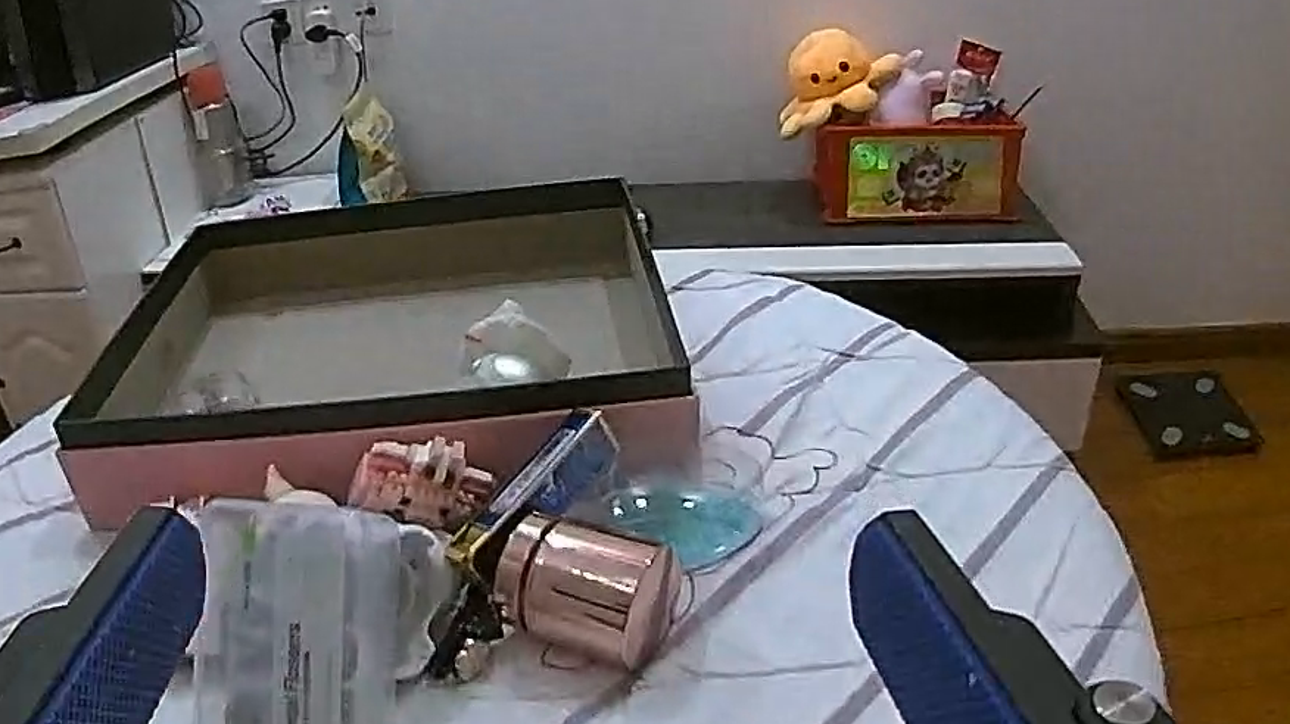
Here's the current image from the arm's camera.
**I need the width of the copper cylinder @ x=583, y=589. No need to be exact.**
60 mm

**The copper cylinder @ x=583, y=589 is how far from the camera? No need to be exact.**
282 mm

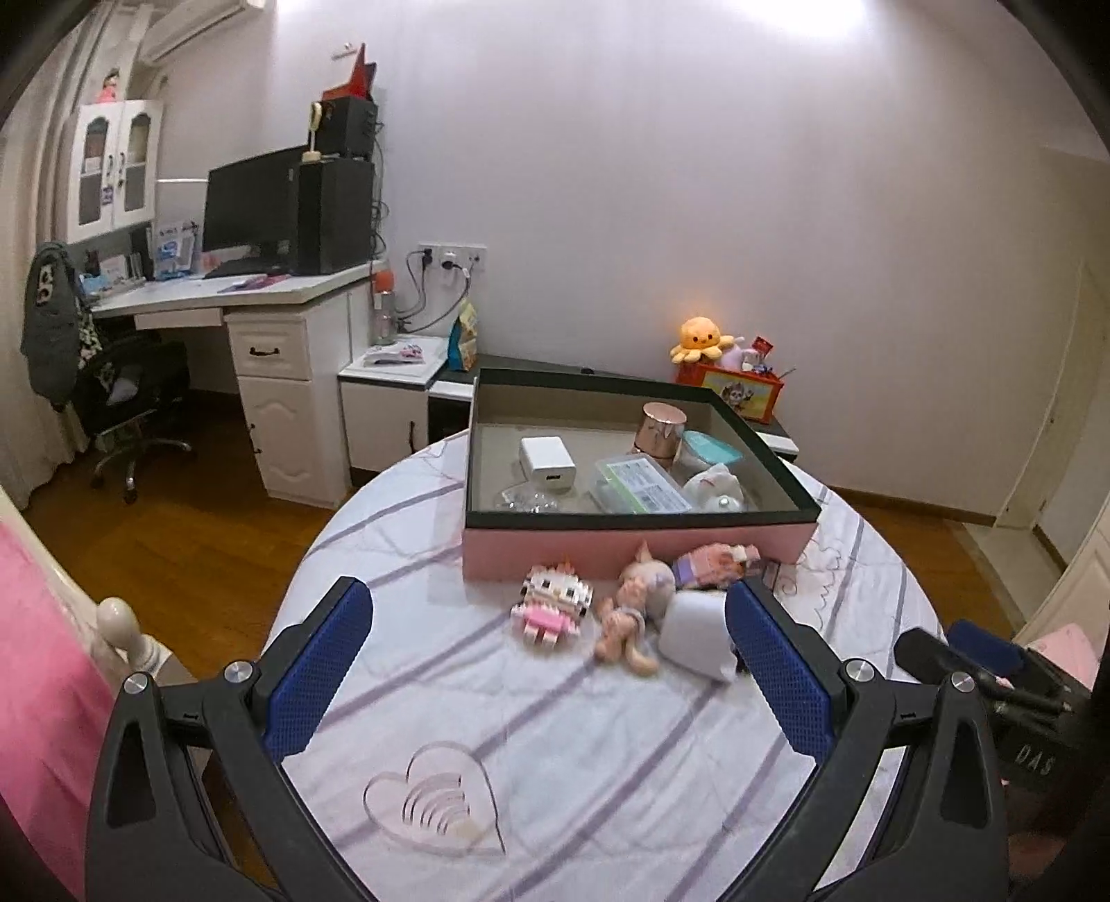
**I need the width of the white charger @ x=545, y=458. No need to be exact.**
45 mm

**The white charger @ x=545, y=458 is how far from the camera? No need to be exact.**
368 mm

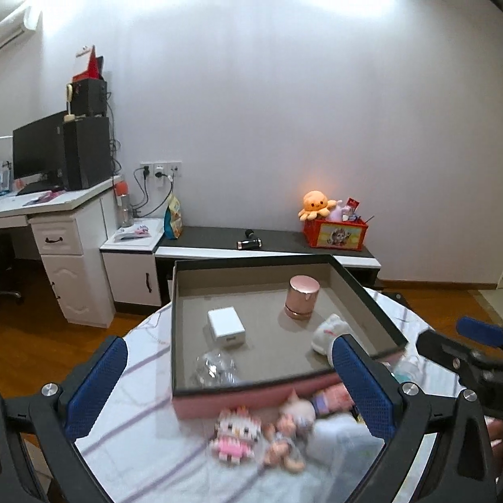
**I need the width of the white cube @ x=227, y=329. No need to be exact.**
41 mm

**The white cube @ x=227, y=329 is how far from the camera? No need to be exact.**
308 mm

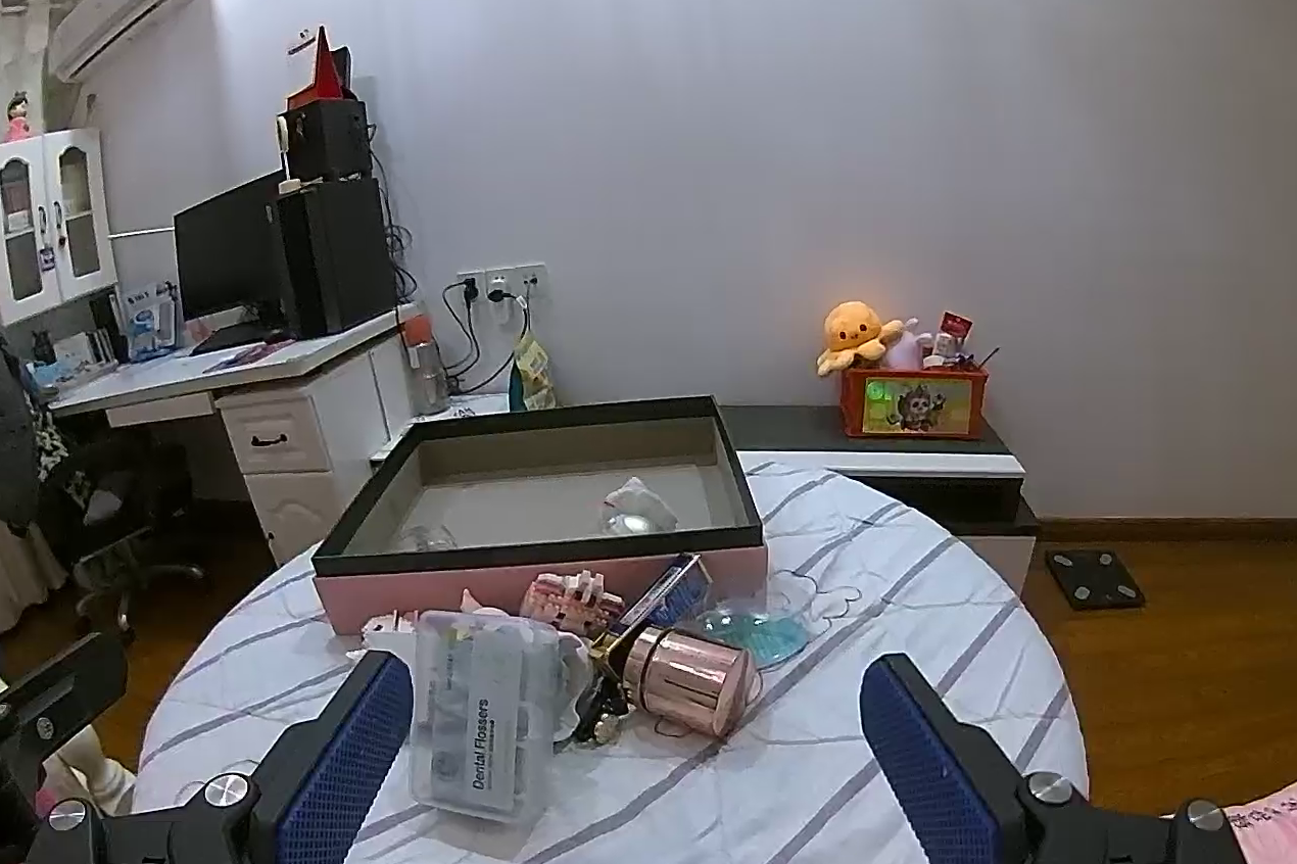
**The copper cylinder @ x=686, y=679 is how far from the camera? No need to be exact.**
281 mm

